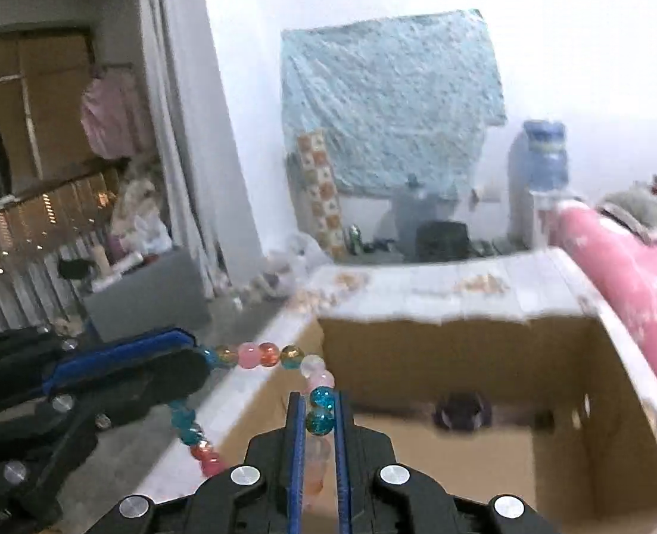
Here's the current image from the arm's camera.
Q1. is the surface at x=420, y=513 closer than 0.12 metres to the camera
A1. Yes

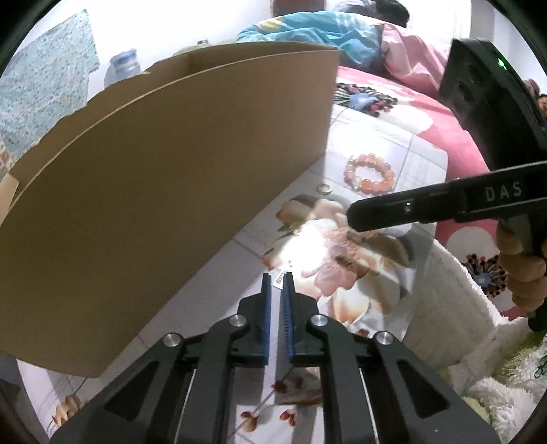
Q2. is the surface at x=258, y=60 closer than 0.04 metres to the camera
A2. No

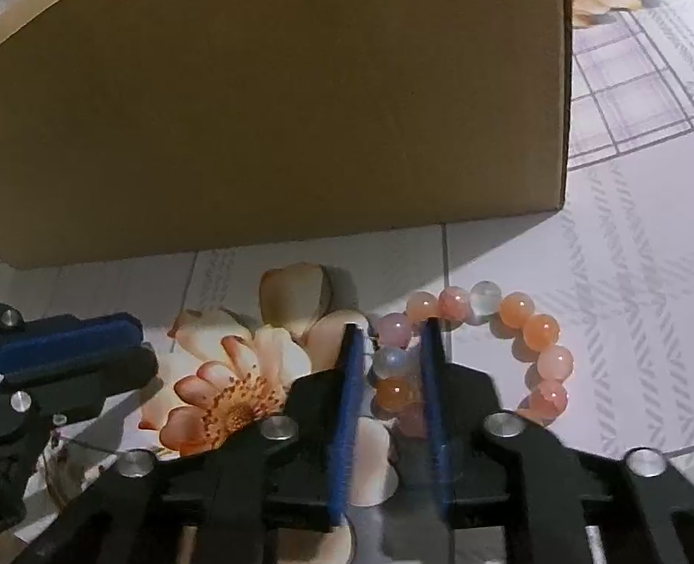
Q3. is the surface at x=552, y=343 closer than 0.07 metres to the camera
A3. No

